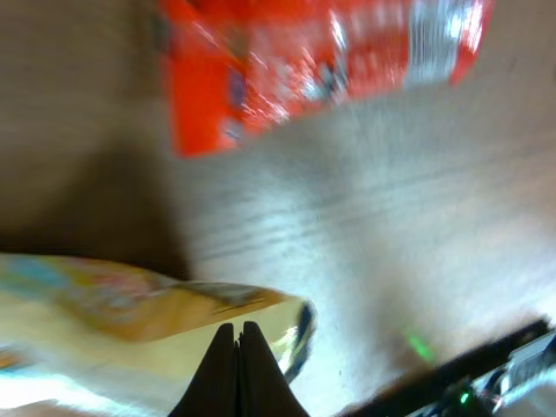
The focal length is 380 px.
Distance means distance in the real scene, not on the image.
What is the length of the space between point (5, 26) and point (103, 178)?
0.067 metres

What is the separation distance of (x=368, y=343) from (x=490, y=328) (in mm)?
226

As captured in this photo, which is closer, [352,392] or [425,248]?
[425,248]

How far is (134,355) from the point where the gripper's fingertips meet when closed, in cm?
7.0

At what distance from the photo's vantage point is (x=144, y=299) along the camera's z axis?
0.161 m

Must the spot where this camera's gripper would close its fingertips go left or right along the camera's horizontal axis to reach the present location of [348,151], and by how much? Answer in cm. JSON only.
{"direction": "right", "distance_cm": 5.0}

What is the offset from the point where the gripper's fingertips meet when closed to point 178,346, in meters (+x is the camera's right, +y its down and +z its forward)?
(-0.030, 0.022, 0.053)

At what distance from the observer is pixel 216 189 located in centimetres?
19.2

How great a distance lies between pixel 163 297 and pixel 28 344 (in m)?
0.055

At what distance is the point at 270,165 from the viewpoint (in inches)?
7.87

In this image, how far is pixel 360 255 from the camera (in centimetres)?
28.3

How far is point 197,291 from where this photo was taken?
0.168m

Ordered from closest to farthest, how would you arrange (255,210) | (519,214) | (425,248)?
(255,210) < (425,248) < (519,214)

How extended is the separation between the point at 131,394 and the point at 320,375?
256 millimetres

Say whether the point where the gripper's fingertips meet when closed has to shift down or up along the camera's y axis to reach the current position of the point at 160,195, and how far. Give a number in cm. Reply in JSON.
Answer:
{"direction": "up", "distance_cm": 4.0}

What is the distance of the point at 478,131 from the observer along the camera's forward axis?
267mm

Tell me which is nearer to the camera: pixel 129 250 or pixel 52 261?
pixel 52 261

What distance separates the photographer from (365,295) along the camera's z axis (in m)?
0.318

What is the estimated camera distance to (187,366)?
0.146m

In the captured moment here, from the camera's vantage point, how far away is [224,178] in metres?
0.190

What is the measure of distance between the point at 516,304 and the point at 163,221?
0.480 meters

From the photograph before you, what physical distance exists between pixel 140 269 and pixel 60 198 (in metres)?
0.050

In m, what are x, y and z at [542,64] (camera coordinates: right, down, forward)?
(0.170, -0.093, 0.258)

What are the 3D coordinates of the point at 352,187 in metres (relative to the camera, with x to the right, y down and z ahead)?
(0.045, -0.013, 0.239)

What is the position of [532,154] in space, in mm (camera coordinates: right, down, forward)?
(199, -42, 314)

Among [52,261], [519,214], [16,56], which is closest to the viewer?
[16,56]
